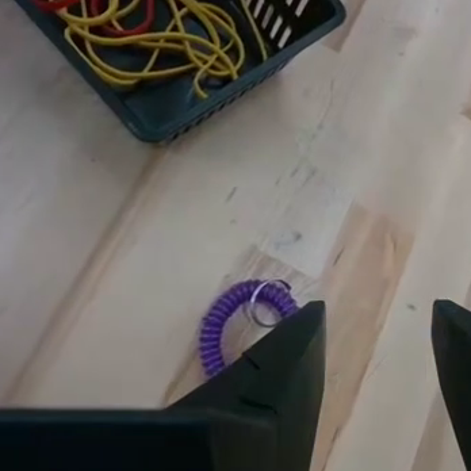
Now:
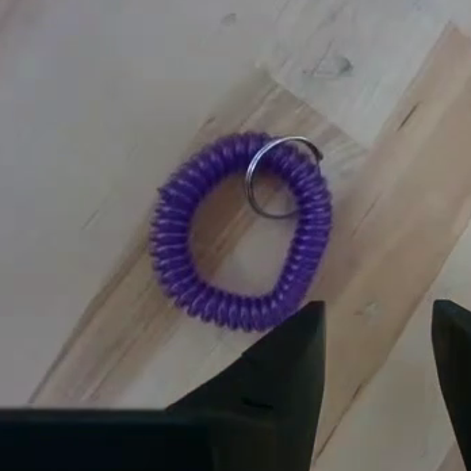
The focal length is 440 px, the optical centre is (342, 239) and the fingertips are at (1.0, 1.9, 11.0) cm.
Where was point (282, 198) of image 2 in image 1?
[272, 314]
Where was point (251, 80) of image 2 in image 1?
[246, 252]
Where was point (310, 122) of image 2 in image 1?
[282, 269]
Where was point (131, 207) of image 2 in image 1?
[186, 331]
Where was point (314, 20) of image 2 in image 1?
[278, 213]
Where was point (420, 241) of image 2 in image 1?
[359, 330]
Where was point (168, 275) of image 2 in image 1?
[210, 367]
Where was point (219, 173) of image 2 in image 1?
[235, 304]
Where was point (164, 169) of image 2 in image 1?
[203, 307]
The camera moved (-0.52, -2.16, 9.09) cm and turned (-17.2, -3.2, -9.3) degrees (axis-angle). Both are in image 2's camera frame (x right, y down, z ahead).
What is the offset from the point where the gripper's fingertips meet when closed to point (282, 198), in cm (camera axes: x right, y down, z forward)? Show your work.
In image 1: (272, 314)
Lens distortion: small
With the camera's turn undone = (272, 314) rotated by (17.2, 3.2, 9.3) degrees = (297, 171)
Disparity in y = 171 - 198 = -27 px
Pixels from centre = 171 - 239 = -68 px
Depth = (focal length * move down - pixels from centre * move ahead) / disparity = (440 * (-2.16) - (-68) * 9.09) / (-27) = (-950.4 - (-618.12)) / (-27) = -332.28 / (-27) = 12.3 cm
Right of the camera = (x - centre x) * depth / focal length = (282 - 342) * 12.3 / 440 = -1.7 cm
Down from the camera = (y - centre y) * depth / focal length = (198 - 239) * 12.3 / 440 = -1.1 cm
From the fingertips = (right, down, depth) - fingertips = (-1.7, -1.1, 12.3) - (1.0, 1.9, 11.0) = (-2.7, -3.0, 1.3) cm
If I closed now, would that point be between the fingertips? no
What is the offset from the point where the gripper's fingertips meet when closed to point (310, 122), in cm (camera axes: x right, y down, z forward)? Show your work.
In image 1: (282, 269)
Lens distortion: small
With the camera's turn undone = (282, 269) rotated by (17.2, 3.2, 9.3) degrees = (312, 127)
Disparity in y = 127 - 122 = 5 px, too small to triangulate
Depth ≈ 12.6 cm
Right of the camera = (x - centre x) * depth / focal length = (310 - 342) * 12.6 / 440 = -0.9 cm
Down from the camera = (y - centre y) * depth / focal length = (122 - 239) * 12.6 / 440 = -3.4 cm
From the fingertips = (right, down, depth) - fingertips = (-0.9, -3.4, 12.6) - (1.0, 1.9, 11.0) = (-1.9, -5.3, 1.6) cm
If I closed now, would that point be between the fingertips? no
